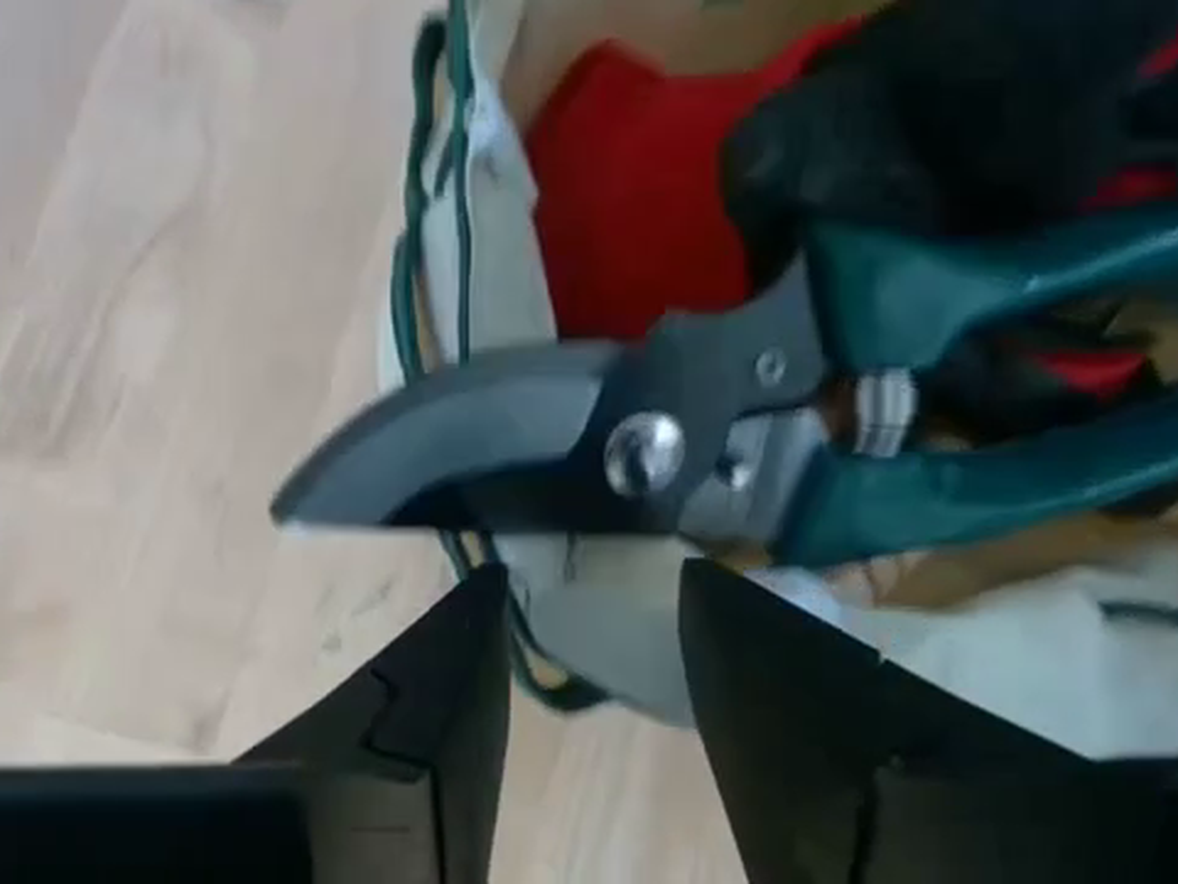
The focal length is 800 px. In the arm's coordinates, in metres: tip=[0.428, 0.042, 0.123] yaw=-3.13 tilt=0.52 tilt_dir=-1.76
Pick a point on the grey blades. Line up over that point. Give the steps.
Grey blades: at (457, 455)
Spot straight below the gripper: (577, 588)
Offset right in the image: about -0.018 m
Offset up in the image: about 0.019 m
Image right, in the arm's axes = (cos(yaw), sin(yaw)) = (cos(-3.13), sin(-3.13)) = (-1.000, -0.012)
Image up, in the arm's axes = (-sin(yaw), cos(yaw)) = (0.012, -1.000)
Move = offset right * image right + offset up * image up = -0.018 * (-1.000, -0.012) + 0.019 * (0.012, -1.000) = (0.018, -0.019) m
Goal = tip + move = (0.428, 0.042) + (0.018, -0.019) = (0.446, 0.023) m
Length of the move = sqrt(0.018^2 + (-0.019)^2) = 0.026 m
Already lined up (within 0.02 m)? 0.026 >= 0.02, so no
